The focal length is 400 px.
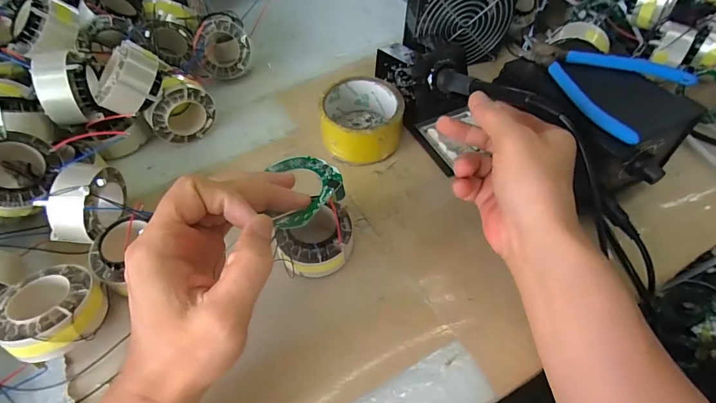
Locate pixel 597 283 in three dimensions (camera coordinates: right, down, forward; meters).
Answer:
(0.152, 0.052, 0.254)

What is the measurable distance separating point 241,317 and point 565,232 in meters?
0.205

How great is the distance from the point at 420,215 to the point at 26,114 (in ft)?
1.217

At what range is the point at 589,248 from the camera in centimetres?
25.7

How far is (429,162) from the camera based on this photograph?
1.340ft

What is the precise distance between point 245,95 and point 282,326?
11.70 inches

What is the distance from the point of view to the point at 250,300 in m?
0.201

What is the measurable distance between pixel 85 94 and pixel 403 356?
36.5 centimetres

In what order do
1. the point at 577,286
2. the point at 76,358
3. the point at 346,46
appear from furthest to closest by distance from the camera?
1. the point at 346,46
2. the point at 76,358
3. the point at 577,286

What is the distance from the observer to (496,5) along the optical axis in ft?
1.481

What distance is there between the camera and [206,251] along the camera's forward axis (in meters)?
0.244

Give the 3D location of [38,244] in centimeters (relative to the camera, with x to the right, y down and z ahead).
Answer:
(-27.6, 3.8, 34.5)

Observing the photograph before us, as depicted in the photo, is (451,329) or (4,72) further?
(4,72)

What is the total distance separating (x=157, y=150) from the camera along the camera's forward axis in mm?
435

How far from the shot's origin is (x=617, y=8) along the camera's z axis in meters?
0.500

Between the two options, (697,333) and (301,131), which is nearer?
(301,131)

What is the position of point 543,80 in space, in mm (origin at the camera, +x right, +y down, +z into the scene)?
(170, -111, 367)

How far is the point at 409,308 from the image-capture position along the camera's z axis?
0.328 meters

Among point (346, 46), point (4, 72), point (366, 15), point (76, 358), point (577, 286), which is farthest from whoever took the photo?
point (366, 15)

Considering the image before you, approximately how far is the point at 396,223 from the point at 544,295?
0.142 meters

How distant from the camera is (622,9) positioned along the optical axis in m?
0.491

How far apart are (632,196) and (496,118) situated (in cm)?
20.7

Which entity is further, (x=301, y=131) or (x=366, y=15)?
(x=366, y=15)
